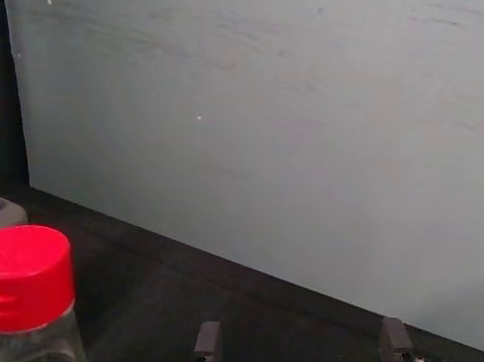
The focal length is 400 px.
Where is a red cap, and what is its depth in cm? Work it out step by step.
Location: (17, 266)
Edge pixels: (12, 227), (28, 330)
Size in the image = sqrt((28 - 12)^2 + (330 - 227)^2) = 104 px
Physical size ≈ 3.4 cm
Depth = focal length * physical size / size in the image = 400 * 3.4 / 104 = 13.1 cm
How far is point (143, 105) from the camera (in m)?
0.74
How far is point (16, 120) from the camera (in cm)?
82.4
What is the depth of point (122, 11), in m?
0.68
